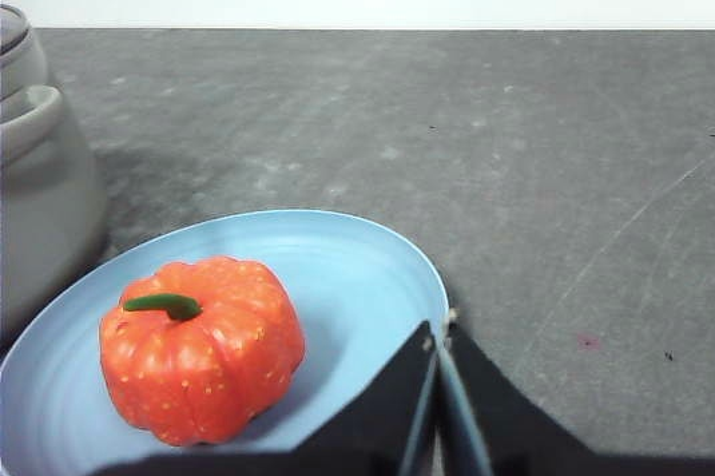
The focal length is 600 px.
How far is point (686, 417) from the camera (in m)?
0.26
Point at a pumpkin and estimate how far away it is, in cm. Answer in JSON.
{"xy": [202, 346], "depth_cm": 23.0}
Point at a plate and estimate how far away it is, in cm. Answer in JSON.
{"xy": [360, 269], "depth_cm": 34.2}
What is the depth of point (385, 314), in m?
0.31
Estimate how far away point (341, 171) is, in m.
0.46
